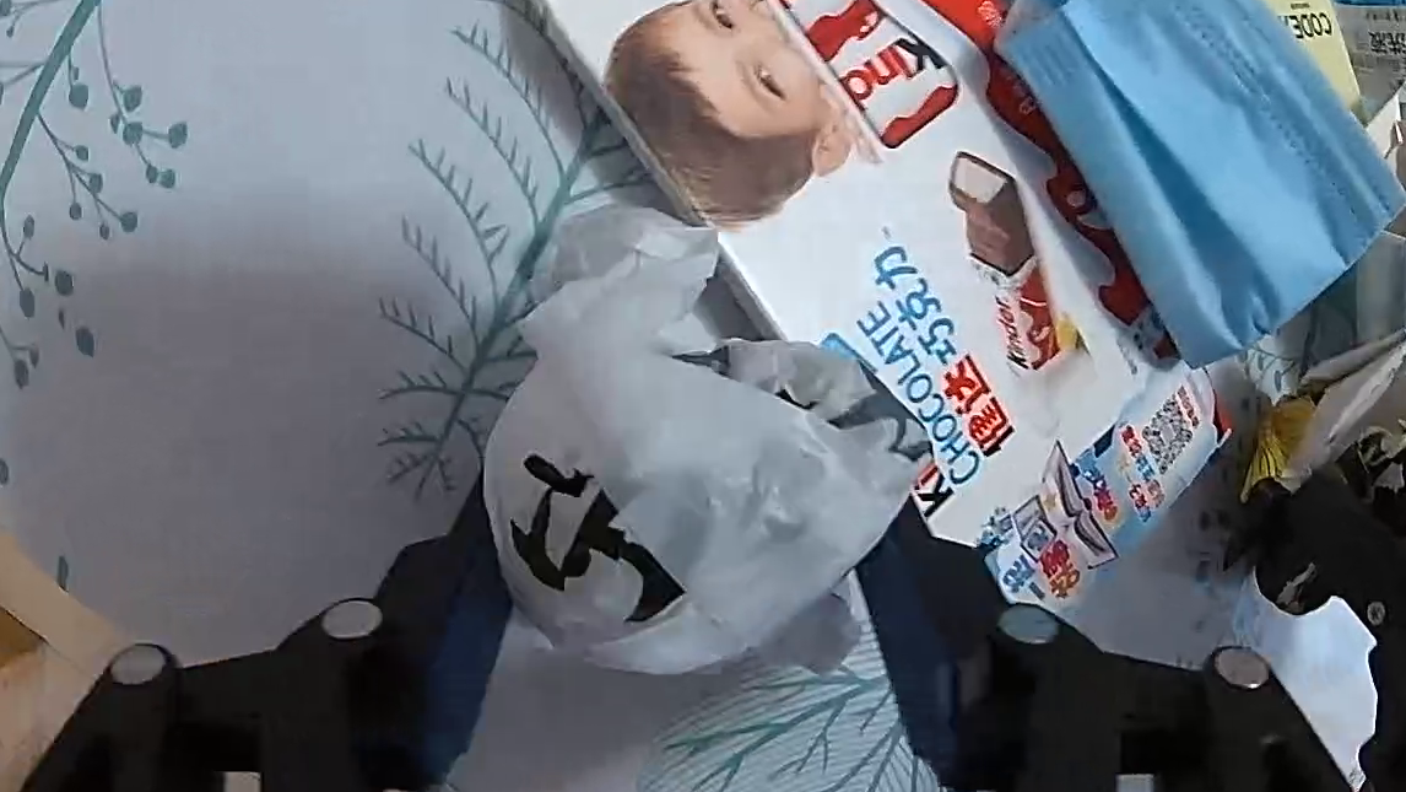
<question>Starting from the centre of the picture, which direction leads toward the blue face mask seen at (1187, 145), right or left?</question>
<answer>right</answer>
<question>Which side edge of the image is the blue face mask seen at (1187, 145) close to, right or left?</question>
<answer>right</answer>
